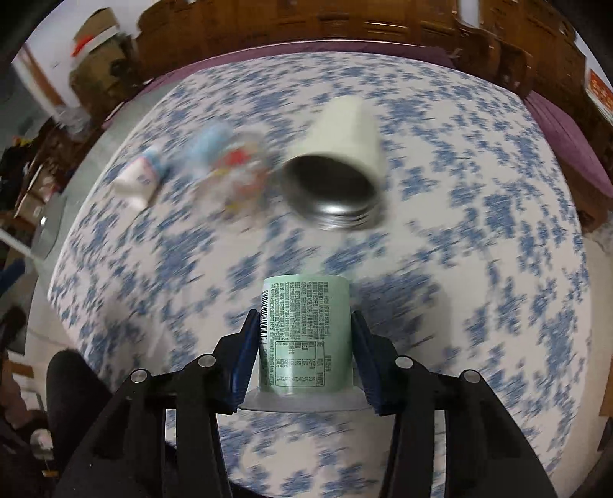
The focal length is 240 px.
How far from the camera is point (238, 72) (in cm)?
45.3

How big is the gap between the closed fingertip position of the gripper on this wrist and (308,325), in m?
0.03

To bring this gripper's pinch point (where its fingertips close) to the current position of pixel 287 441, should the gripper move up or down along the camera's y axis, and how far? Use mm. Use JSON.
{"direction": "down", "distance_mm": 120}

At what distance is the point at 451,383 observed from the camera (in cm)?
6.4

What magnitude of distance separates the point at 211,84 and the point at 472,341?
2.355 ft

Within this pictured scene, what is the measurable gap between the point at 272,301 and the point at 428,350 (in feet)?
0.48

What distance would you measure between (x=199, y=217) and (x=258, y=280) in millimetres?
118

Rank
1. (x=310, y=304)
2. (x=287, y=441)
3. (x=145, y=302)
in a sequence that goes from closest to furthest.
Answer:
1. (x=310, y=304)
2. (x=287, y=441)
3. (x=145, y=302)

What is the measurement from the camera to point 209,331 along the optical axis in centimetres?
20.7

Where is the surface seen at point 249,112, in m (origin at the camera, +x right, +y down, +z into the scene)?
(-0.097, -0.250, 0.342)

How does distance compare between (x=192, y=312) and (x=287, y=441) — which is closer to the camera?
(x=287, y=441)

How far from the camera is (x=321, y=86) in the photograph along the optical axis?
0.35m

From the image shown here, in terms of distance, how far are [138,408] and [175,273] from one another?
21.6cm

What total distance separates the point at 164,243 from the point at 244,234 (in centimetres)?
11.5

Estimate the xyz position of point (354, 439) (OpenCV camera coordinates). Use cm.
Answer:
(4.1, 15.0, 15.0)

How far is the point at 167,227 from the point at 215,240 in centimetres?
8.7

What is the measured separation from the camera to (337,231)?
22.5 cm

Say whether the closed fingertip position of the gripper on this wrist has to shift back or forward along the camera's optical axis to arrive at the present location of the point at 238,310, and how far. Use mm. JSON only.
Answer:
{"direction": "forward", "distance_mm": 82}

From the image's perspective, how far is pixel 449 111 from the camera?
27.9 cm

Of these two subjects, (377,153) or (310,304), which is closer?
(310,304)

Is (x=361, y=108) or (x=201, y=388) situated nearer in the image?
(x=201, y=388)

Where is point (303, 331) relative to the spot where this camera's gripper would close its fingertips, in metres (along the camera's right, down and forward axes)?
(-0.002, -0.006, -0.033)

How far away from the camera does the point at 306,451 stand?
15.1 cm

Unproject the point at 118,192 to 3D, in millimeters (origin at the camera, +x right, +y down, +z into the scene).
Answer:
(-290, -103, 270)

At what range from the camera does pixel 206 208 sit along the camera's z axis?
268 mm

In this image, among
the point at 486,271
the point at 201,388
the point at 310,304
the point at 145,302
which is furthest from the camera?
the point at 145,302

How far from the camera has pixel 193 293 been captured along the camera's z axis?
226 millimetres
